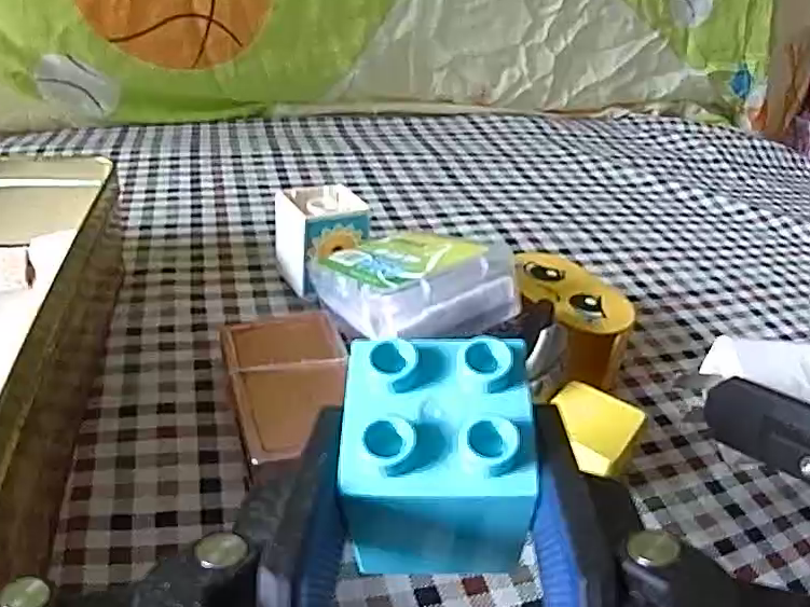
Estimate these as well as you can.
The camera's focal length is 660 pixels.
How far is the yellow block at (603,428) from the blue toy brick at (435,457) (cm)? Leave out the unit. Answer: 11
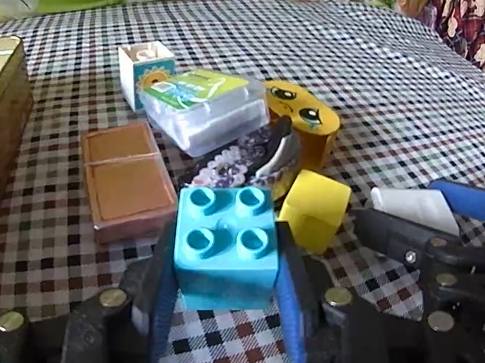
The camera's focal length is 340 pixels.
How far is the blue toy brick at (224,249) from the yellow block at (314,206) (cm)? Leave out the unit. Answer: 7
